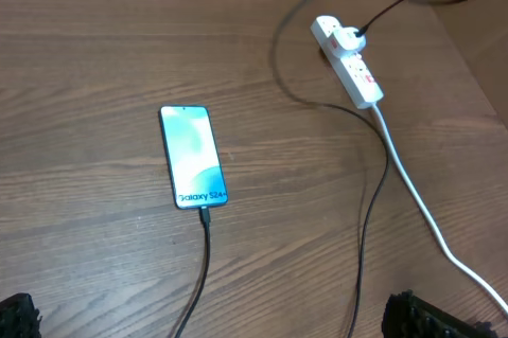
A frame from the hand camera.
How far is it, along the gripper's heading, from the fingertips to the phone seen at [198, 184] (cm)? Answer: About 36.1 centimetres
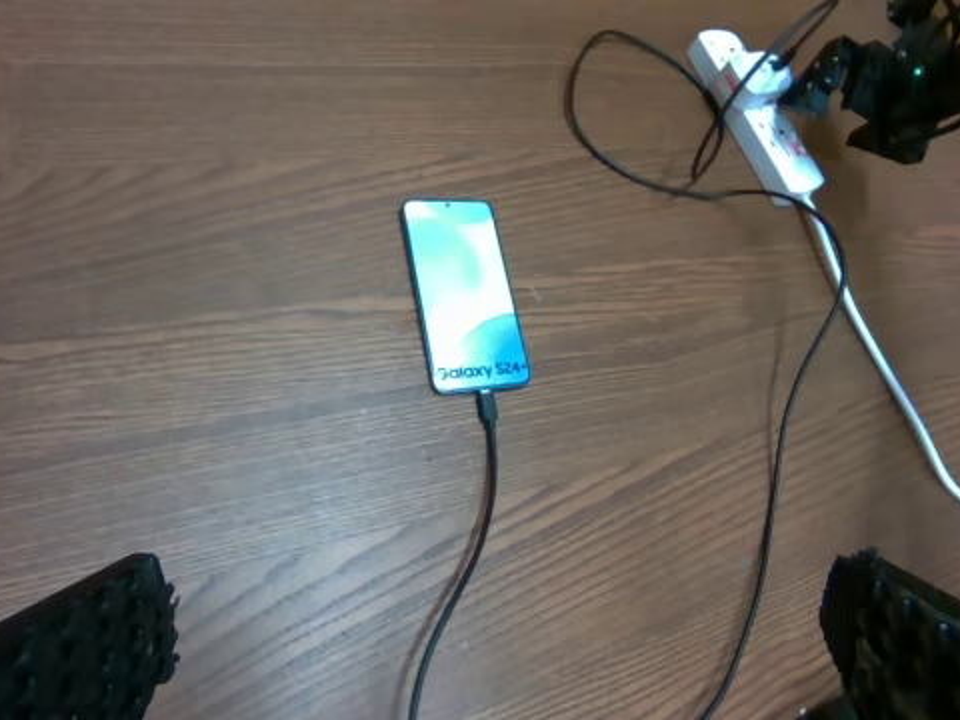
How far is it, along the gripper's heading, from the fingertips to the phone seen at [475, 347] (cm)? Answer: About 36.2 centimetres
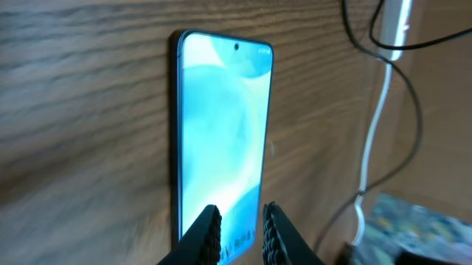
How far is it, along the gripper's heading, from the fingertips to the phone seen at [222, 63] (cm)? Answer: About 6.2 centimetres
